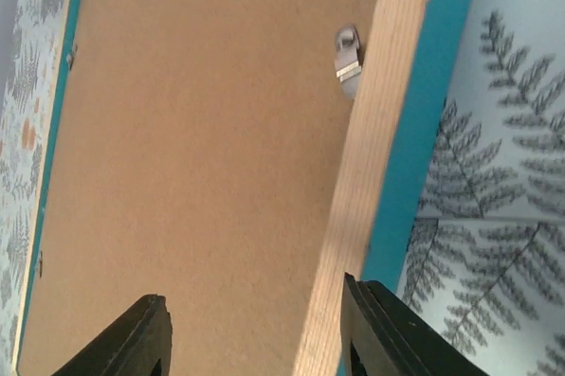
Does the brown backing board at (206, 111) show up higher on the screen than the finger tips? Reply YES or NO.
YES.
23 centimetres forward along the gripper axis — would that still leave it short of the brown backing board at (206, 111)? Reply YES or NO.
NO
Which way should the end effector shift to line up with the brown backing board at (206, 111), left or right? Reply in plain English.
Going by the photo, left.
